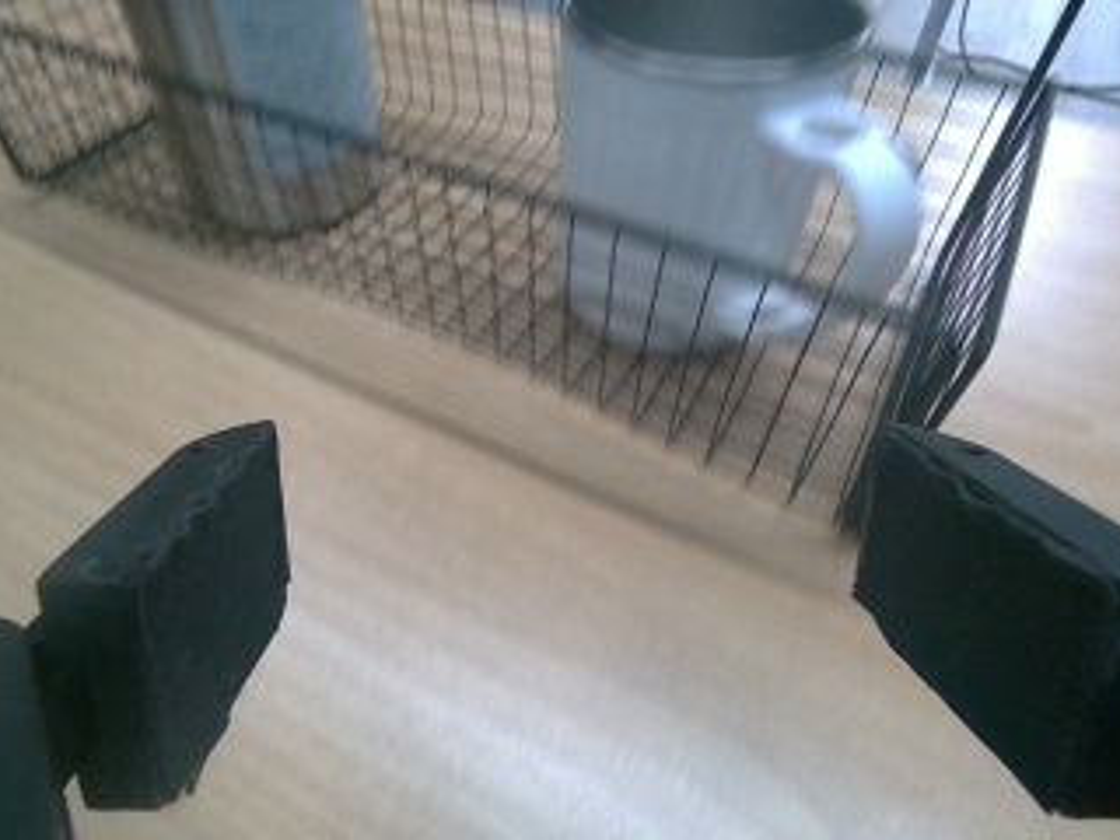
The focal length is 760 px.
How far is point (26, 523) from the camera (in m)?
0.23
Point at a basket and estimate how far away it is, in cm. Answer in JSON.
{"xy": [442, 253], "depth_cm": 30.8}
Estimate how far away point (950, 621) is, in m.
0.08
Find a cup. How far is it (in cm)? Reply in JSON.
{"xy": [712, 124], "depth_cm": 19.5}
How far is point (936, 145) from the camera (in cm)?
35.9
